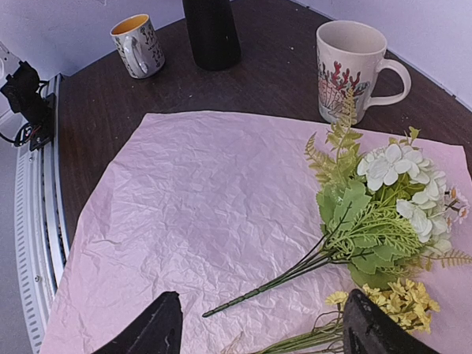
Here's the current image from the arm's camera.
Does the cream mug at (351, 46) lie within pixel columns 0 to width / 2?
no
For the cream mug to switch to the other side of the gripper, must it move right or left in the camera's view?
left
